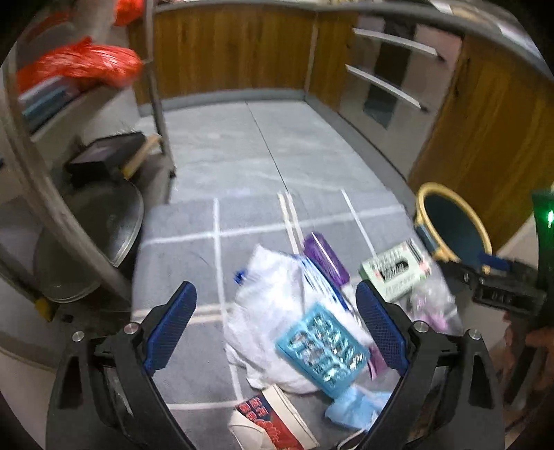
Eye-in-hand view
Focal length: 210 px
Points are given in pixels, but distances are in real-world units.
pixel (214, 179) / pixel (309, 238) distance:
22.1 in
pixel (304, 172) depth:
32.6 in
depth at pixel (193, 254):
11.7 in
depth at pixel (309, 238):
12.1 in
more distant: pixel (326, 239) or pixel (234, 354):
pixel (326, 239)
lens-to-pixel (214, 179) distance:
29.8 in
pixel (133, 71) camera depth:
9.4 in
